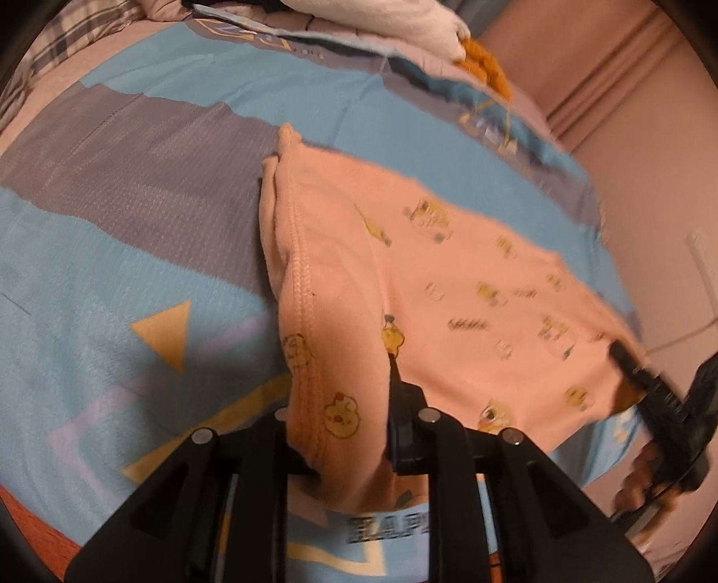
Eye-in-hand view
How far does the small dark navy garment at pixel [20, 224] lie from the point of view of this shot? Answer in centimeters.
I don't see a small dark navy garment.
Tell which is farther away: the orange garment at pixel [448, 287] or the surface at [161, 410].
The orange garment at pixel [448, 287] is more distant.
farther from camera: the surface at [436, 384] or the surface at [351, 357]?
The surface at [436, 384] is further away.
